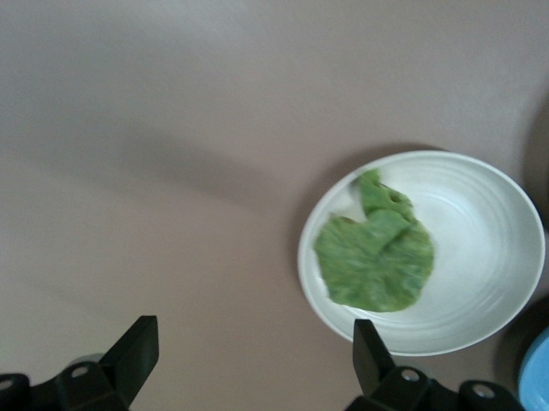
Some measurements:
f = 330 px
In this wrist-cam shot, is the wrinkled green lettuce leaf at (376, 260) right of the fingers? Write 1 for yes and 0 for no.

1

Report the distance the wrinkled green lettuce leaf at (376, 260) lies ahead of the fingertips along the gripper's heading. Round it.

Approx. 13 cm

